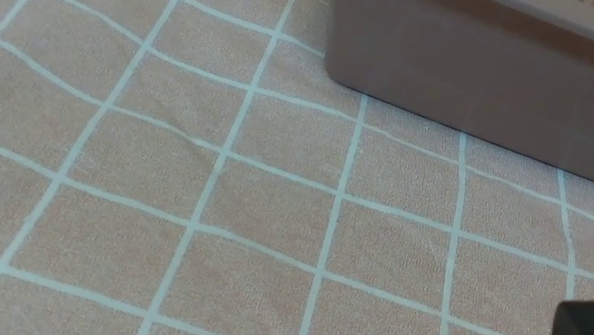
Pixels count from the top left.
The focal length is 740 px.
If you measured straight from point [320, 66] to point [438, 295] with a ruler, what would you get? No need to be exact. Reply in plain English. 0.12 m
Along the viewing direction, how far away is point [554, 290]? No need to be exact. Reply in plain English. Roughly 0.29 m.
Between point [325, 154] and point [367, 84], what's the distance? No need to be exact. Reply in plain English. Looks like 0.04 m.
